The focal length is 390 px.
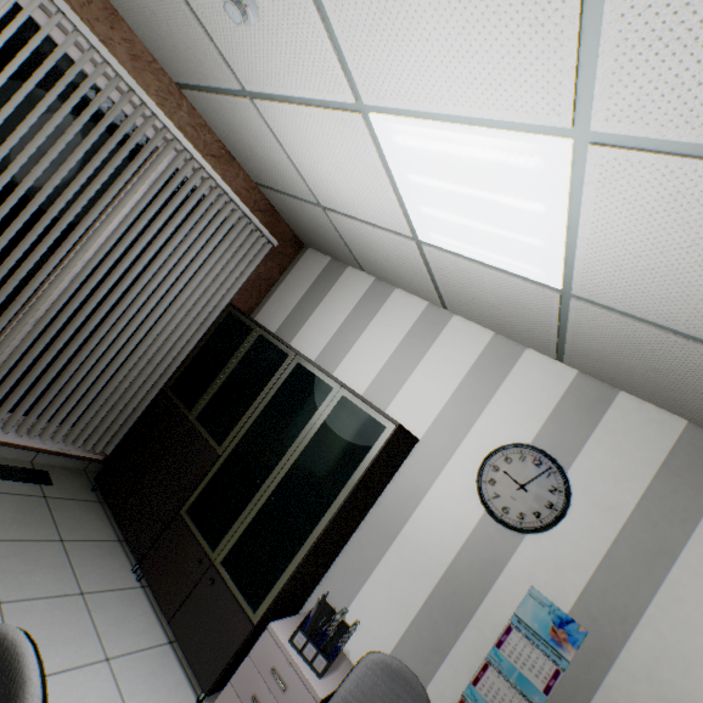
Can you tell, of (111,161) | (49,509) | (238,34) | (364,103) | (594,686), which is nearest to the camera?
(364,103)

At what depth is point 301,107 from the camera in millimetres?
2160

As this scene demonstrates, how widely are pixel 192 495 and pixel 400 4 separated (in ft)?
10.8

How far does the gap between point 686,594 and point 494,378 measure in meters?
1.61

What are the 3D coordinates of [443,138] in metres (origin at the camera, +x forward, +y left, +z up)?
(1.69, -0.40, 0.92)

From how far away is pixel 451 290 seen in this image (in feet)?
9.92

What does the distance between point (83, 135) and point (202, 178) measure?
91cm

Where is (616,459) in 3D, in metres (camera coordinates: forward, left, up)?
(2.58, -1.72, -0.70)

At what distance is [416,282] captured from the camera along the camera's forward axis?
3.36m

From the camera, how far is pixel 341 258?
13.5 ft

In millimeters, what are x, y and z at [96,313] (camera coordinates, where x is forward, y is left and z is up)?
(3213, 2140, 324)

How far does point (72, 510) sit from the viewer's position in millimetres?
3251

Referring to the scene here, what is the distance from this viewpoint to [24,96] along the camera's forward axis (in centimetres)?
231

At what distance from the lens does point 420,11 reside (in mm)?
1265

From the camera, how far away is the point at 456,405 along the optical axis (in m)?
3.13

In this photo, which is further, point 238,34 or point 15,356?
point 15,356

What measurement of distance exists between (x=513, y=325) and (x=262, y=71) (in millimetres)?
2272

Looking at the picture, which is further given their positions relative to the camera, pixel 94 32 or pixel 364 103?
pixel 94 32

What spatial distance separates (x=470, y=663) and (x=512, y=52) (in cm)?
313

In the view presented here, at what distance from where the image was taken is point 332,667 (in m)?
2.52

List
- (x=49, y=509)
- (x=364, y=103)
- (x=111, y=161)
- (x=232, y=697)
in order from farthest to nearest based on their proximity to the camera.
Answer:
1. (x=49, y=509)
2. (x=111, y=161)
3. (x=232, y=697)
4. (x=364, y=103)

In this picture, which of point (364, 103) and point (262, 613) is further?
point (262, 613)

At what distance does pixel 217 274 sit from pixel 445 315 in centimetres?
241
